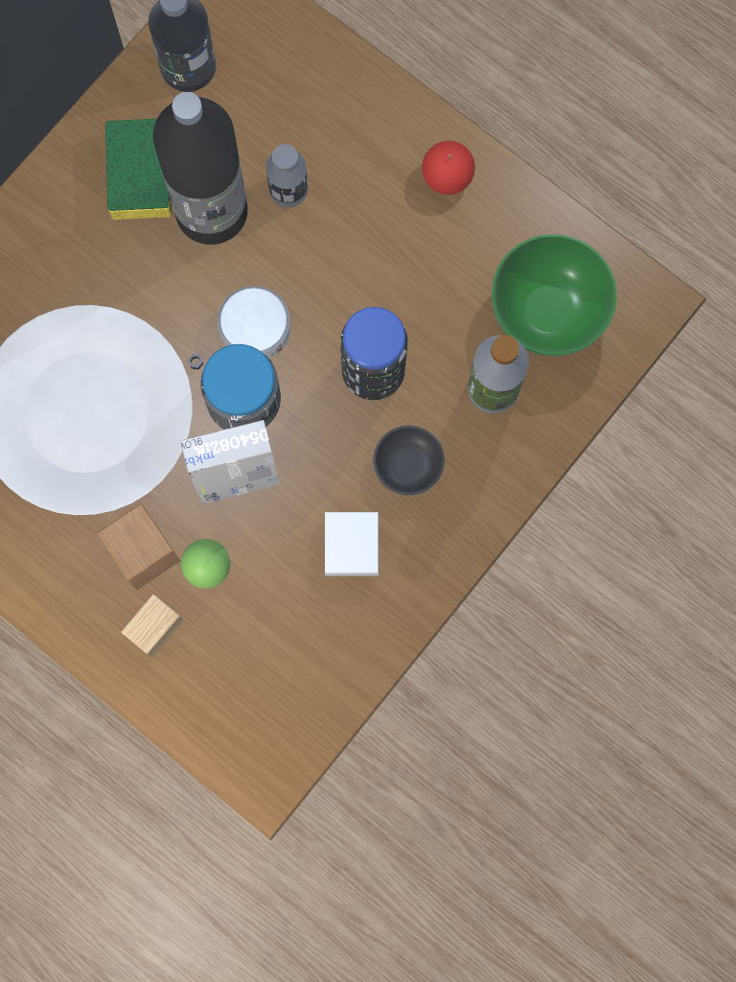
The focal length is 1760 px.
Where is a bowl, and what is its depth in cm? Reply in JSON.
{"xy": [554, 294], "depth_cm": 210.8}
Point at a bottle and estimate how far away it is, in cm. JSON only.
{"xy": [497, 373], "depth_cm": 194.6}
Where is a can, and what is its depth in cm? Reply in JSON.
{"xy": [255, 319], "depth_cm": 206.8}
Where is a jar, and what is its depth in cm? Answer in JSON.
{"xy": [374, 353], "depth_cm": 194.6}
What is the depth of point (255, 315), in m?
2.069
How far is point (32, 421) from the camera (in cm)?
207.5
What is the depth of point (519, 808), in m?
2.823
